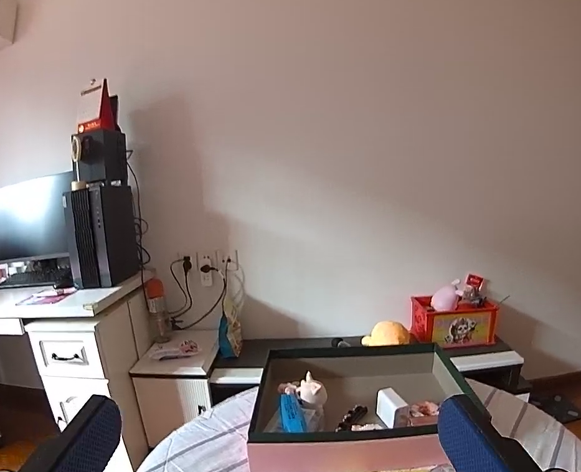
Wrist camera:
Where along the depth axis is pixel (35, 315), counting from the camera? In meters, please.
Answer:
The depth is 1.025 meters.
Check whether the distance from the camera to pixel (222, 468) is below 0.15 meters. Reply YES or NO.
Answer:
NO.
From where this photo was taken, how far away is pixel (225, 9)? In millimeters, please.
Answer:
Looks like 1460 millimeters.
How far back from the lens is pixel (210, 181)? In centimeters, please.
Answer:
Estimated at 151.5 centimeters.
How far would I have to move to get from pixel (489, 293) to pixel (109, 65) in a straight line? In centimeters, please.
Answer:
Approximately 197.6 centimeters.
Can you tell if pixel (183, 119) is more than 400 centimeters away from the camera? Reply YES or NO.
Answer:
NO.
